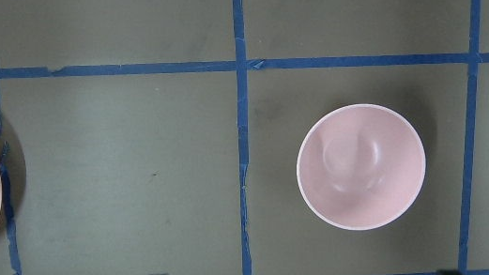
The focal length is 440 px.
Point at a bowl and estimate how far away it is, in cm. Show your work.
Location: (362, 158)
Edges: (297, 167), (424, 167)
Apparent size = 424 - 297 = 127 px
Physical size ≈ 11.8 cm
Distance = focal length * physical size / apparent size = 440 * 11.8 / 127 = 40.9 cm
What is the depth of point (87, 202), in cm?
45.0
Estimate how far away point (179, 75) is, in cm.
43.2
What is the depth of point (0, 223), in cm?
44.8
